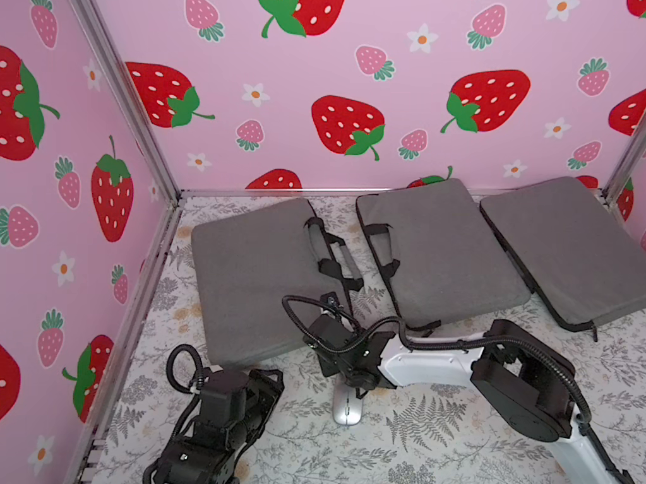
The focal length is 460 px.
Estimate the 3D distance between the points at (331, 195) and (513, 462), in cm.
74.6
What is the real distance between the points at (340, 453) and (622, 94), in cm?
98.6
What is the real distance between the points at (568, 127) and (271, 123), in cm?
72.2
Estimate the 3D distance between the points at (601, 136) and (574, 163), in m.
0.095
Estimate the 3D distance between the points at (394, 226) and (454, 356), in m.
0.555
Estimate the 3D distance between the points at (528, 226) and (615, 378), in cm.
39.6
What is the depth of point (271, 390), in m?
0.762
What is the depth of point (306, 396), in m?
0.890
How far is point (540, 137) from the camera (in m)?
1.149
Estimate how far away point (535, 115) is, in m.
1.103
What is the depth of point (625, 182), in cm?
122.1
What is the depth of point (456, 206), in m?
1.183
